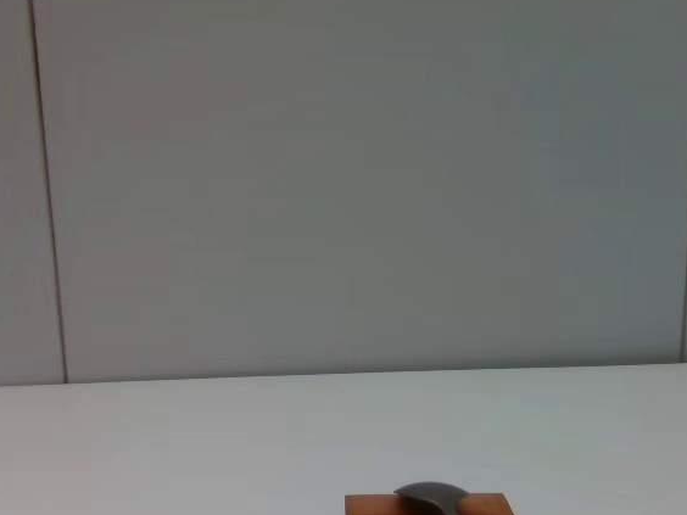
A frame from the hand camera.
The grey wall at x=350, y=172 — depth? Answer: Around 0.455 m
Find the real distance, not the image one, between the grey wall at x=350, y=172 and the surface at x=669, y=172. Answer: Around 0.196 m
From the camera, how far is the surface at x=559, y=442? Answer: Around 0.369 m
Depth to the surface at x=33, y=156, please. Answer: Around 0.438 m
